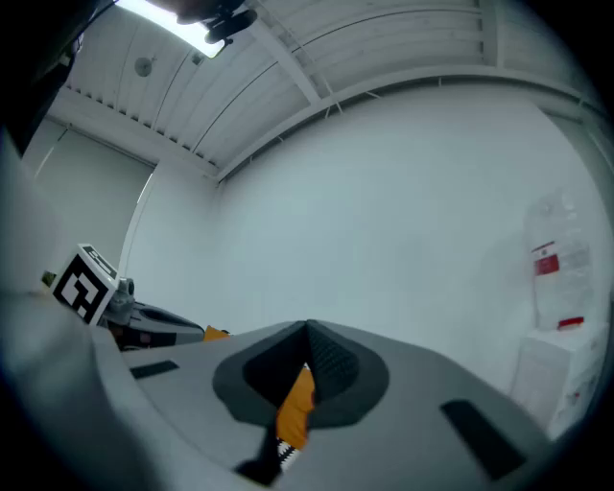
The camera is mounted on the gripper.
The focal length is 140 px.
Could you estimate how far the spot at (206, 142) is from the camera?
142.9 cm
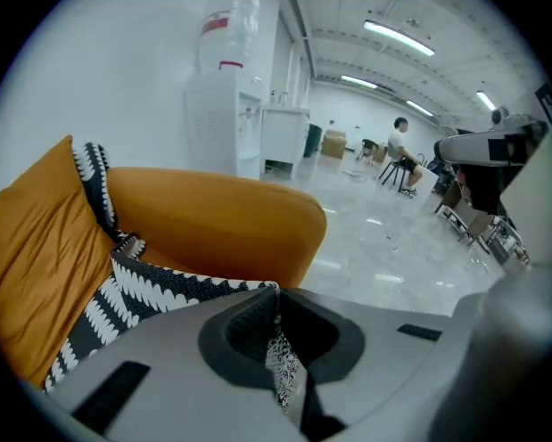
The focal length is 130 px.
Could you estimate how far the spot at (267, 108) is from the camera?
117.2 cm
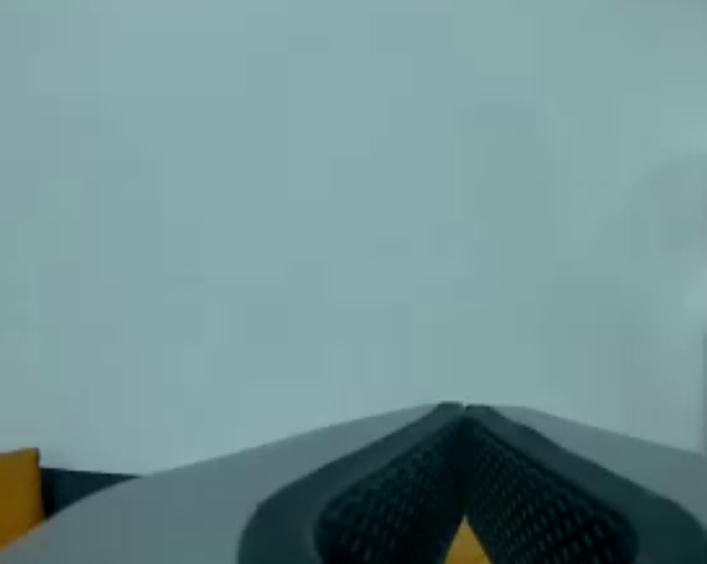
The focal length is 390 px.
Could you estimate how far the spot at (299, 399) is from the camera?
72.7 cm
